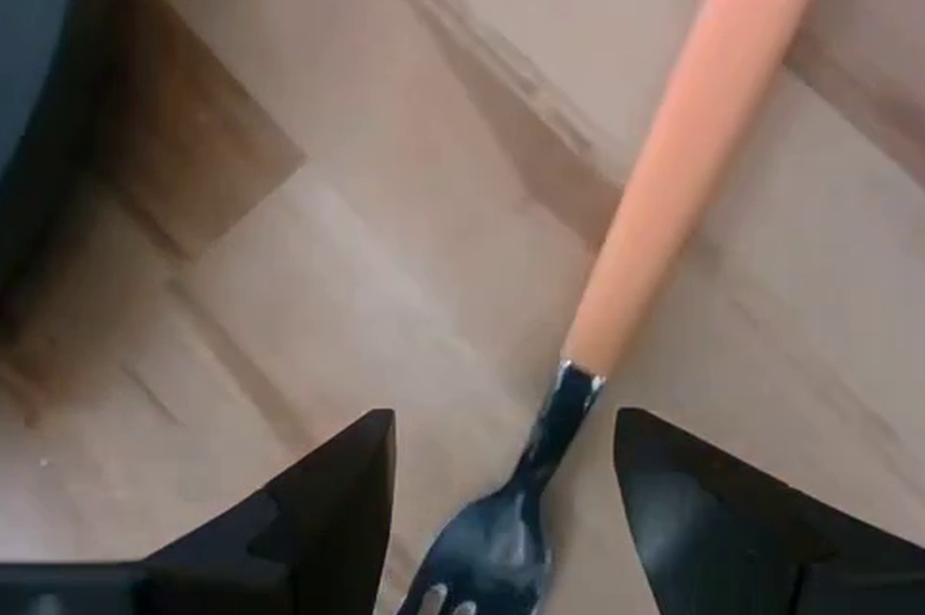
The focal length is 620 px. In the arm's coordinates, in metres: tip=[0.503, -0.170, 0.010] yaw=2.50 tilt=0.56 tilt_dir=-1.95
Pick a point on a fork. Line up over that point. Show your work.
Fork: at (484, 566)
Where the gripper would land: (515, 440)
Gap right in the image ≈ -0.006 m
Gap up in the image ≈ -0.022 m
Image right, in the arm's axes = (cos(yaw), sin(yaw)) = (cos(2.50), sin(2.50)) = (-0.801, 0.598)
Image up, in the arm's axes = (-sin(yaw), cos(yaw)) = (-0.598, -0.801)
Move = gap right × image right + gap up × image up = -0.006 × (-0.801, 0.598) + (-0.022) × (-0.598, -0.801) = (0.018, 0.014) m
Target = tip + move = (0.503, -0.170) + (0.018, 0.014) = (0.521, -0.156) m
Length of the move = √(0.018² + 0.014²) = 0.023 m
Lined up already (within 0.02 m)? 0.023 ≥ 0.02, so no
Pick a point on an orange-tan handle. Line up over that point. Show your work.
Orange-tan handle: at (748, 20)
Where the gripper would land: (515, 440)
Gap right in the image ≈ 0.040 m
Gap up in the image ≈ 0.065 m
Image right, in the arm's axes = (cos(yaw), sin(yaw)) = (cos(2.50), sin(2.50)) = (-0.801, 0.598)
Image up, in the arm's axes = (-sin(yaw), cos(yaw)) = (-0.598, -0.801)
Move = gap right × image right + gap up × image up = 0.040 × (-0.801, 0.598) + 0.065 × (-0.598, -0.801) = (-0.071, -0.028) m
Target = tip + move = (0.503, -0.170) + (-0.071, -0.028) = (0.432, -0.198) m
Length of the move = √((-0.071)² + (-0.028)²) = 0.076 m
Lined up already (within 0.02 m)? 0.076 ≥ 0.02, so no
